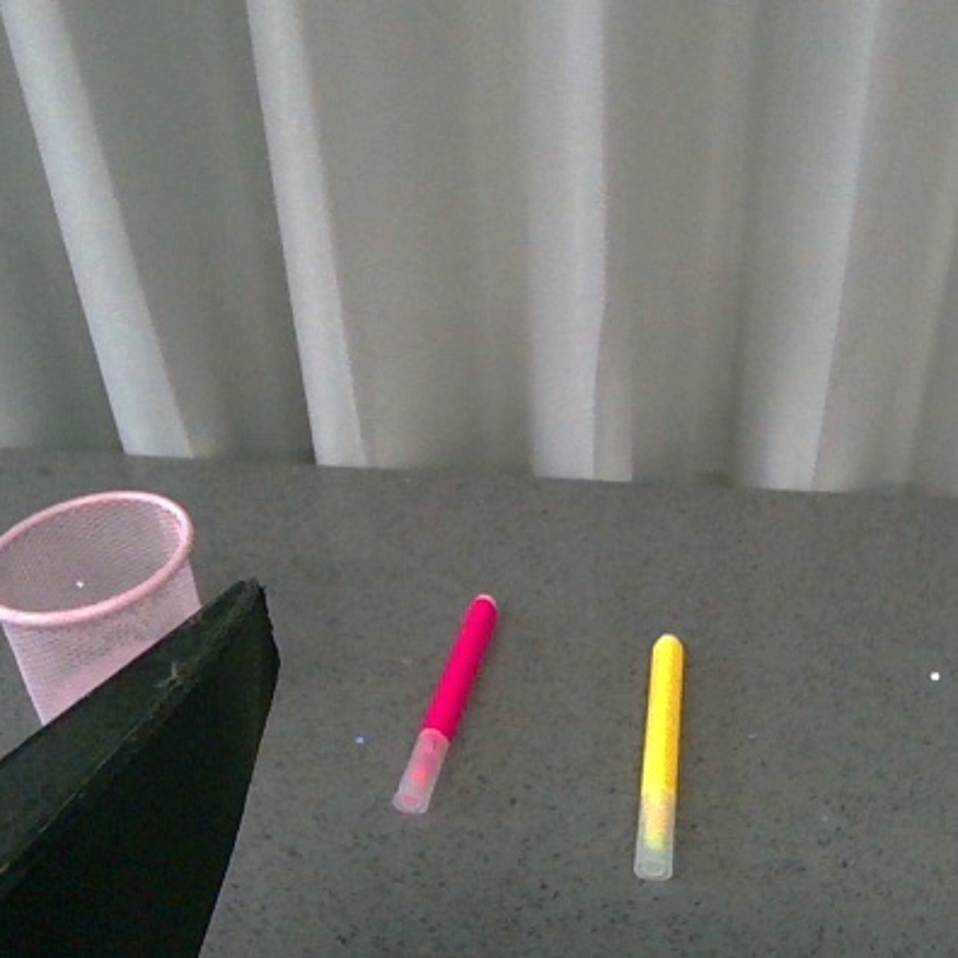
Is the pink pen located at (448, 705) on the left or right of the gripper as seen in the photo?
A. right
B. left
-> B
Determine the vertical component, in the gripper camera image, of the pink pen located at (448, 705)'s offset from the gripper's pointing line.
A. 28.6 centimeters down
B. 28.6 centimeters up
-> A
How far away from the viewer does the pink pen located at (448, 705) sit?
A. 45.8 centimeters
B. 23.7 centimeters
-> A
